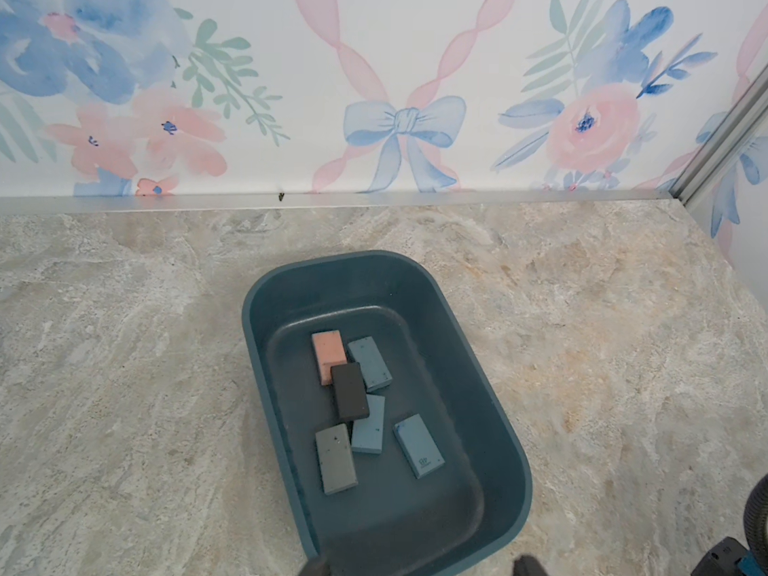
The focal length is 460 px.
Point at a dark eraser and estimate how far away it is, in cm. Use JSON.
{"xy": [350, 388], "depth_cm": 37.2}
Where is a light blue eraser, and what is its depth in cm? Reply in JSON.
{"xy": [368, 428], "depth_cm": 36.8}
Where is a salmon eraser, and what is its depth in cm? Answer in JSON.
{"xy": [327, 343], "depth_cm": 40.0}
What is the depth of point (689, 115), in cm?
65.5
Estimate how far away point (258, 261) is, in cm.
44.7
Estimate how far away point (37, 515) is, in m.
0.293
